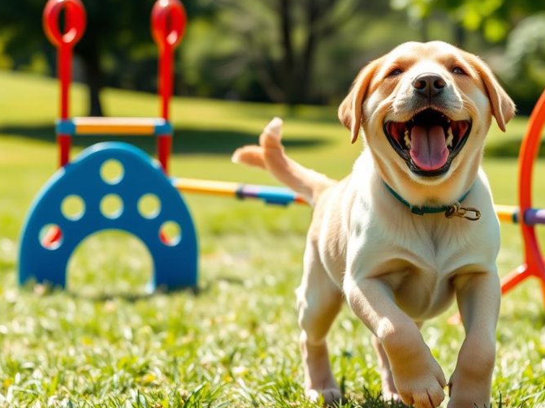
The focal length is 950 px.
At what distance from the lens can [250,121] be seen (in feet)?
109

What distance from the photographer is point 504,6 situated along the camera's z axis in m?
21.4

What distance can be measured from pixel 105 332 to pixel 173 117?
28.6m

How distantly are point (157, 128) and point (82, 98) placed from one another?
98.0 feet

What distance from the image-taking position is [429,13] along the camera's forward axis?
21.9m

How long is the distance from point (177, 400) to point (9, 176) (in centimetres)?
1334

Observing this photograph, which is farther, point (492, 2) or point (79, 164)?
point (492, 2)

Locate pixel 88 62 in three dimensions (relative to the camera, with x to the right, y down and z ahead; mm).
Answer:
(-5237, -4041, 27411)

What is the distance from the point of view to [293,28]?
40.3m

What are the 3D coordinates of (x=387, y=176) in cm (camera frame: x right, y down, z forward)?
(38, -9, 307)

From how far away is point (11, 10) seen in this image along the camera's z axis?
2536cm

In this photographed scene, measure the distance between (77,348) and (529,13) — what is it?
1925cm

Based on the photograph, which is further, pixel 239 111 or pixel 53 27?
pixel 239 111

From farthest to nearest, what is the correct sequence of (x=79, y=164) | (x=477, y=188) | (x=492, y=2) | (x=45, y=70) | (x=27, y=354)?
(x=45, y=70)
(x=492, y=2)
(x=79, y=164)
(x=27, y=354)
(x=477, y=188)

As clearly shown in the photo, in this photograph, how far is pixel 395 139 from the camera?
2.97 meters

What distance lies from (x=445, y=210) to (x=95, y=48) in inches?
987

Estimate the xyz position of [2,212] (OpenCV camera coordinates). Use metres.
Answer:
(-2.79, 0.08, 9.95)

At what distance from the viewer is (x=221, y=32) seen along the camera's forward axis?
3907cm

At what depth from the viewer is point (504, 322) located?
16.0 ft

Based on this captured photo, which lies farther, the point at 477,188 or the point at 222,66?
the point at 222,66

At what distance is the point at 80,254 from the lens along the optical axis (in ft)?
24.6

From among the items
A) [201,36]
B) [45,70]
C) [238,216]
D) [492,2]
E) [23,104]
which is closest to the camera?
[238,216]

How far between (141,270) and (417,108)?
422 centimetres
